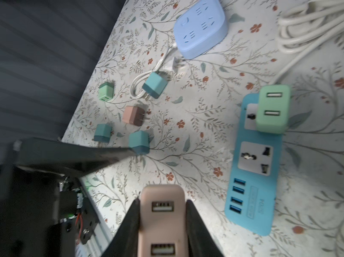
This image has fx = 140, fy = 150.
Input: How long is the green plug @ (273, 111) physically? Use a full sentence.
Output: Judging from the image, the green plug @ (273, 111) is about 4.6 cm long.
Input: Tell me how far it is between the blue power strip @ (253, 207) and the green plug @ (273, 111). Reply in plain English.
Output: Straight-line distance, the blue power strip @ (253, 207) to the green plug @ (273, 111): 10.5 cm.
Input: Distance of the green plug @ (273, 111) from the lens? Tell me briefly.
Output: The depth of the green plug @ (273, 111) is 14.3 cm.
